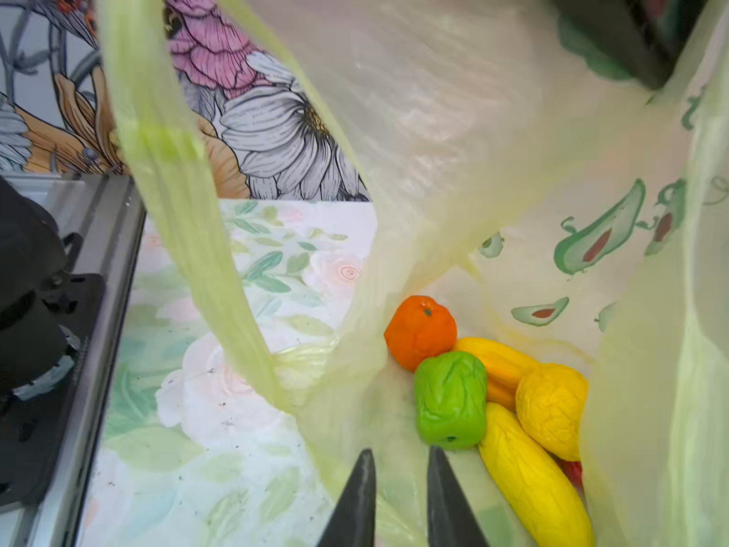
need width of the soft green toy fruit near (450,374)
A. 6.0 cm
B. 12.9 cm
A. 6.0 cm
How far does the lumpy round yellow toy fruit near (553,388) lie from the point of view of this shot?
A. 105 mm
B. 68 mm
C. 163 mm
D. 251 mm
D. 251 mm
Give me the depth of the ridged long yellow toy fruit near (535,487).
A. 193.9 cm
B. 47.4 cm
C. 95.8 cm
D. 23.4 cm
D. 23.4 cm
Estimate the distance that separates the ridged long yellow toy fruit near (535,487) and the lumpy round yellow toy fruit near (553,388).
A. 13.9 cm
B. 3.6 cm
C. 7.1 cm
C. 7.1 cm
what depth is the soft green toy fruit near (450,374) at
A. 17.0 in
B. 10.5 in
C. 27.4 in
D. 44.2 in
B. 10.5 in
